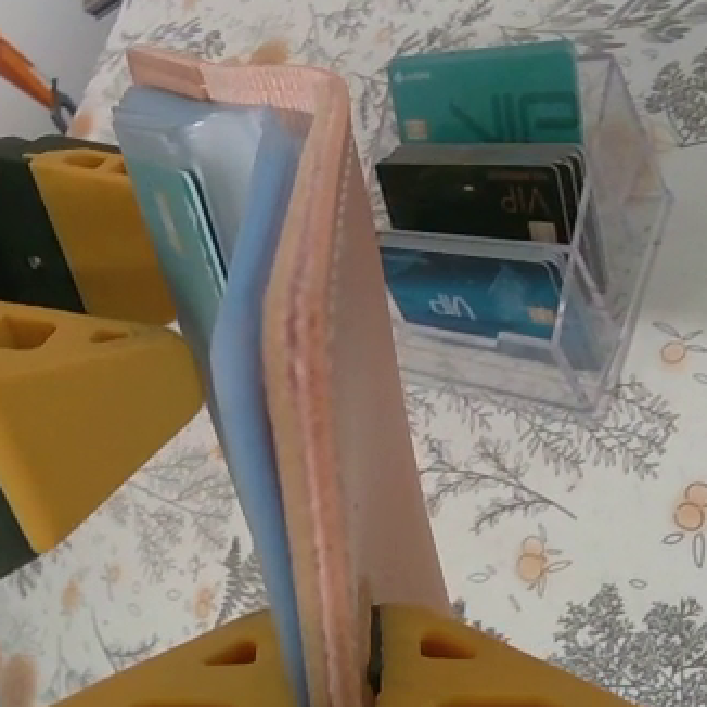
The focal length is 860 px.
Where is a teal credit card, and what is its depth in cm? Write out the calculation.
Position in the image: (512, 94)
Edges: (481, 51), (489, 142)
Size in the image = √((489 − 481)² + (142 − 51)²) = 91 px
Physical size ≈ 3.4 cm
Depth = focal length × physical size / size in the image = 860 × 3.4 / 91 = 32.1 cm
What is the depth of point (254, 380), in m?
0.064
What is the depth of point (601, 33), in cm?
37.2
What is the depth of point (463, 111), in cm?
33.2
